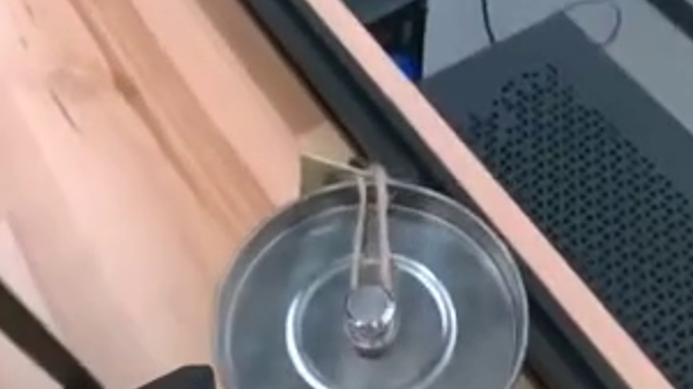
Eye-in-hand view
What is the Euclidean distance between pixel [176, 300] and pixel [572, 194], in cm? Roughly 30.7 cm in a straight line.
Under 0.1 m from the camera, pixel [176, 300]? No.
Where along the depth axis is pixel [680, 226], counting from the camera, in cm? About 47.9 cm.
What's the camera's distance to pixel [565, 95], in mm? Looks like 547 mm.
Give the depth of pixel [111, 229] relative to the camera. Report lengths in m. Roughly 0.306 m from the viewpoint.
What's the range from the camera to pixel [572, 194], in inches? Estimated at 19.6 in.
